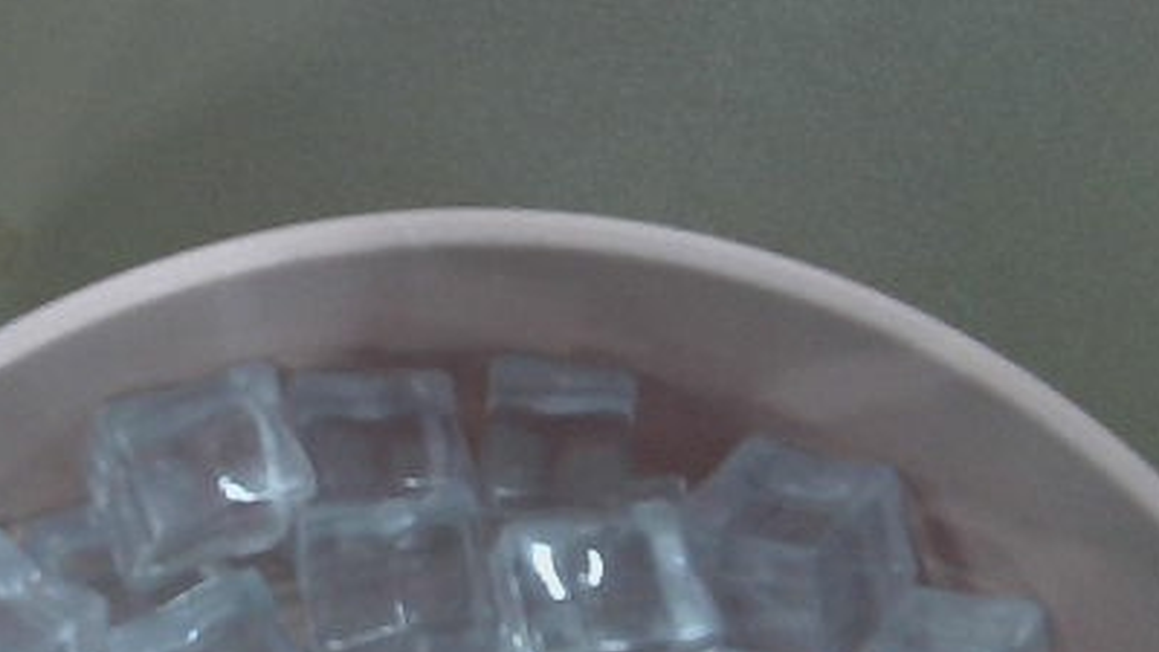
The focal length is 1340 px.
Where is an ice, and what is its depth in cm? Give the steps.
Pixel: (798, 531)
Endpoints: (687, 529), (912, 583)
Span in the image = √((912 - 687)² + (583 - 529)²) = 231 px
Real span ≈ 2.9 cm
Distance from the camera = focal length × real span / span in the image = 1340 × 2.9 / 231 = 16.8 cm
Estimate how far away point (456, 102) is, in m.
0.228
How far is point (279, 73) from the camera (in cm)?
22.8
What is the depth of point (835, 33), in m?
0.227
